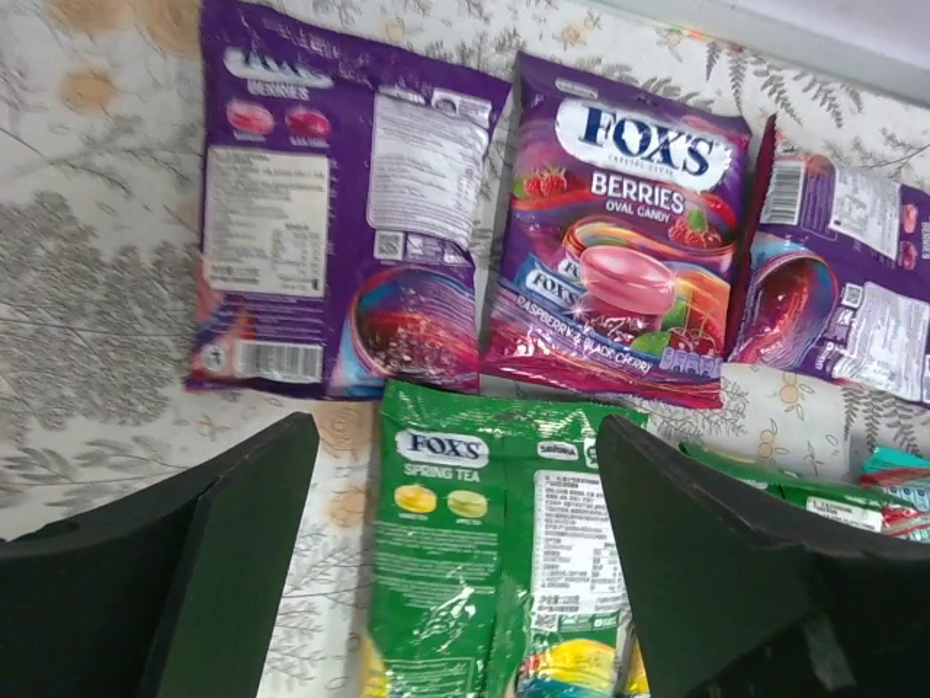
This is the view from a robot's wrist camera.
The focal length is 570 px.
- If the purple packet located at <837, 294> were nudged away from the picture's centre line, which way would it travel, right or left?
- Right.
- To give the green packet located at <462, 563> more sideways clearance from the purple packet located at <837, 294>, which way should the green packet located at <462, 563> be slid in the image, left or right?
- Left.
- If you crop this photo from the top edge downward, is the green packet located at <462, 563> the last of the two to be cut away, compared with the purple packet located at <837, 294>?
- Yes.
